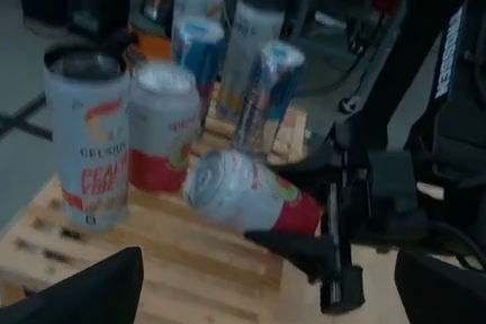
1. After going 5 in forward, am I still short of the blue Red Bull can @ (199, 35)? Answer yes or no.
yes
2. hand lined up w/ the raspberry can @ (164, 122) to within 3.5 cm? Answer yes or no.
no
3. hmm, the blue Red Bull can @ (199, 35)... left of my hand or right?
left
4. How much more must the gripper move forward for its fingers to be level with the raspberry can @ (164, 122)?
24.3 cm
